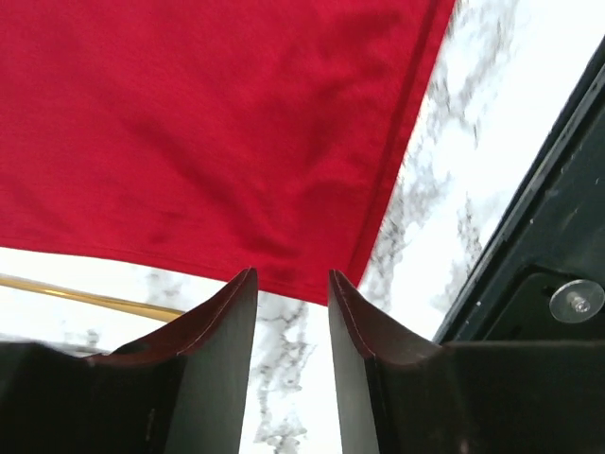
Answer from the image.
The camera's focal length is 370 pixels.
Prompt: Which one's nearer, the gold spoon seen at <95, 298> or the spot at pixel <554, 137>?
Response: the spot at pixel <554, 137>

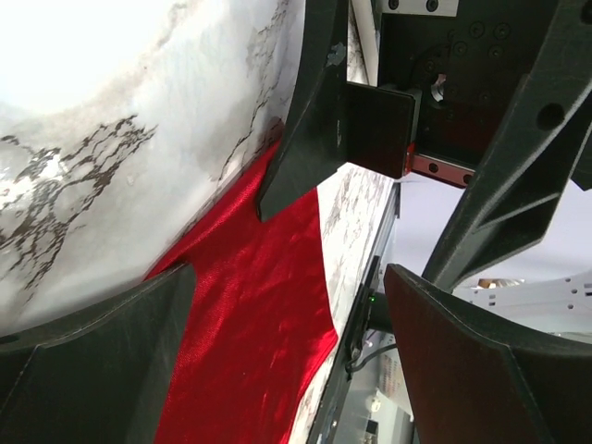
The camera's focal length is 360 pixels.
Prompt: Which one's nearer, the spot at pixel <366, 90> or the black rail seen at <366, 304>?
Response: the spot at pixel <366, 90>

